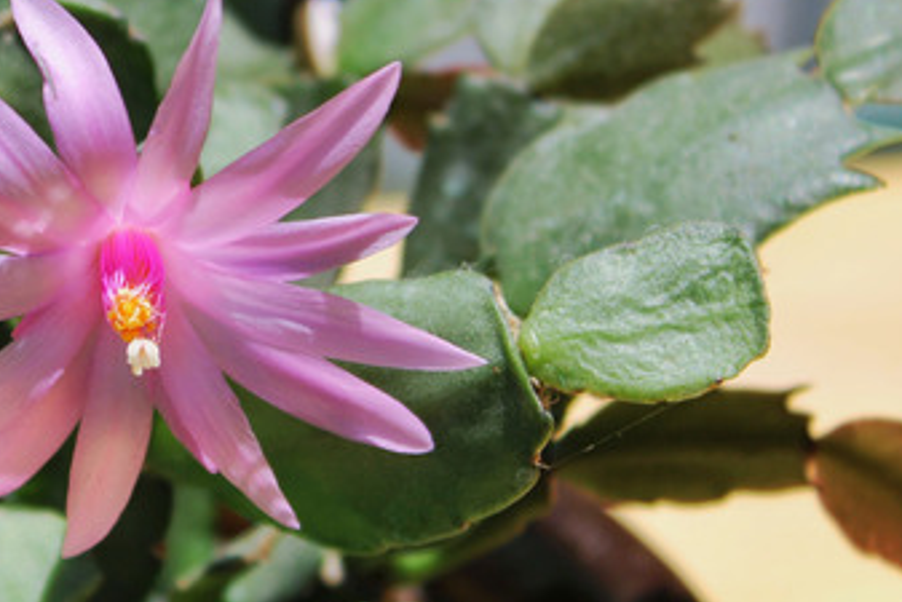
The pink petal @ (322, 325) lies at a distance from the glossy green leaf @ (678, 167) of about 4.2 centimetres.
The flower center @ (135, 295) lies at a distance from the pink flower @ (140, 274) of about 0.3 centimetres.
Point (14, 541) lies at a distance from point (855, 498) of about 6.7 centimetres.
